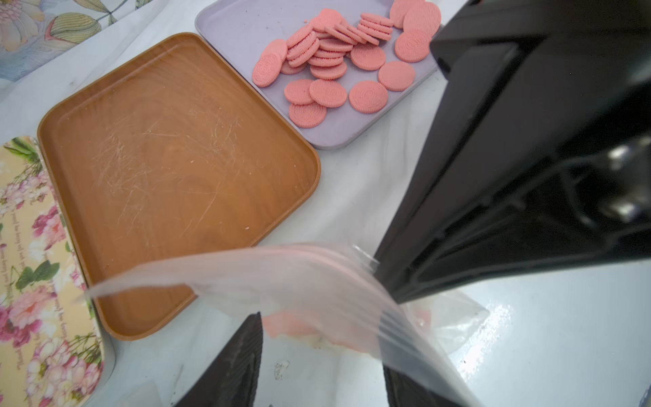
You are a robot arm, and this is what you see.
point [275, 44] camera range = 28.1 cm
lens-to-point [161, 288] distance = 19.7 cm
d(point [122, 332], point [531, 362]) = 30.6 cm
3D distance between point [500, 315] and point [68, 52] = 61.9 cm
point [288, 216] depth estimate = 21.3 cm
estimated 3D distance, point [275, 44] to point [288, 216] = 20.5 cm
